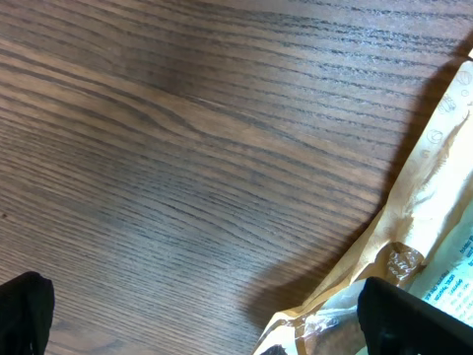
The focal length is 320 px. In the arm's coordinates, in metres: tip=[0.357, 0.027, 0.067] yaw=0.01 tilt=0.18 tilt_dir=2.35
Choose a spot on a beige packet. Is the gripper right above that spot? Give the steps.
Beige packet: at (464, 147)
Where the gripper would land: (218, 198)
Gap right in the picture ~ 0.099 m
Gap up in the picture ~ 0.034 m
Picture right, in the arm's axes = (cos(yaw), sin(yaw)) = (cos(0.01), sin(0.01)) = (1.000, 0.010)
Picture up, in the arm's axes = (-sin(yaw), cos(yaw)) = (-0.010, 1.000)
Move = gap right * picture right + gap up * picture up = 0.099 * (1.000, 0.010) + 0.034 * (-0.010, 1.000) = (0.099, 0.035) m
Goal = tip + move = (0.357, 0.027) + (0.099, 0.035) = (0.456, 0.062) m
Distance to move = sqrt(0.099**2 + 0.035**2) = 0.105 m
Lined up (within 0.02 m)? 0.105 >= 0.02, so no
